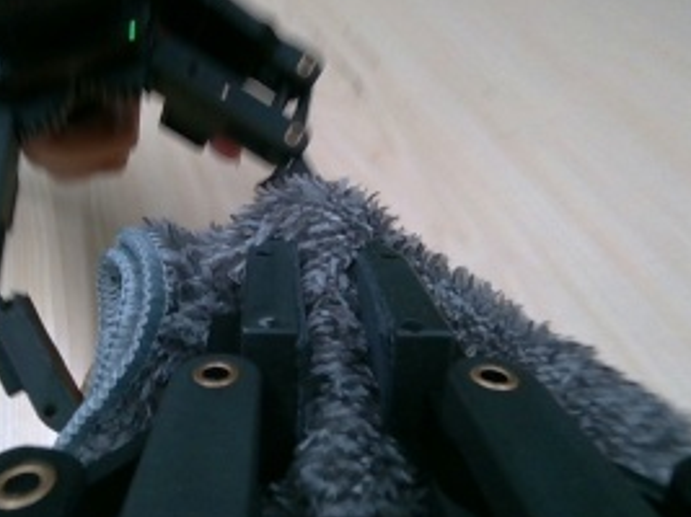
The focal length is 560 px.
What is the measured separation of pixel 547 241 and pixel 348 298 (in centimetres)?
22.9

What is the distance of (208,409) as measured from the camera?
6.1 centimetres

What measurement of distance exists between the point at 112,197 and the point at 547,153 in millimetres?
253

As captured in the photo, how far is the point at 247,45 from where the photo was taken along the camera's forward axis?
16.1cm

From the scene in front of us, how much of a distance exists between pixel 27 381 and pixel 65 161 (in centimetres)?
8.5

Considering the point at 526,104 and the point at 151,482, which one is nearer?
the point at 151,482

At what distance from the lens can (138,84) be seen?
0.483ft

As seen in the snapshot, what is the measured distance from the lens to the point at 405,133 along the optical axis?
0.353 m

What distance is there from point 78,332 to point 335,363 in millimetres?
194

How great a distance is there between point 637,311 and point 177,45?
0.769 feet

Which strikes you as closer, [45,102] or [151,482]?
[151,482]

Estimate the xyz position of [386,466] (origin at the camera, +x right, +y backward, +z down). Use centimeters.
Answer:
(0.5, -7.5, 2.7)

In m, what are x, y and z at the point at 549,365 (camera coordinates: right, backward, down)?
(0.033, -0.098, 0.017)

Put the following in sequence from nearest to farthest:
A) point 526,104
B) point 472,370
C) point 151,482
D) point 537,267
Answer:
point 151,482
point 472,370
point 537,267
point 526,104

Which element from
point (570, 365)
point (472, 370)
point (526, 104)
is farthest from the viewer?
point (526, 104)

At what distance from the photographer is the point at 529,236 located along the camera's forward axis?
30.4 centimetres

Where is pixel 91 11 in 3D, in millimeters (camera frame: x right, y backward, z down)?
(-66, -137, -65)

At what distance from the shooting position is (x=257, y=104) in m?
0.158

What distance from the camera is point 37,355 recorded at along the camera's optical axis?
126 millimetres

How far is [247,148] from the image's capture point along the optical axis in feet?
0.548

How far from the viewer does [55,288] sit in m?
0.253

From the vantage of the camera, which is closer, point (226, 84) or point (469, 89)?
point (226, 84)

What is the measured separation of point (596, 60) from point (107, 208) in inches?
13.98
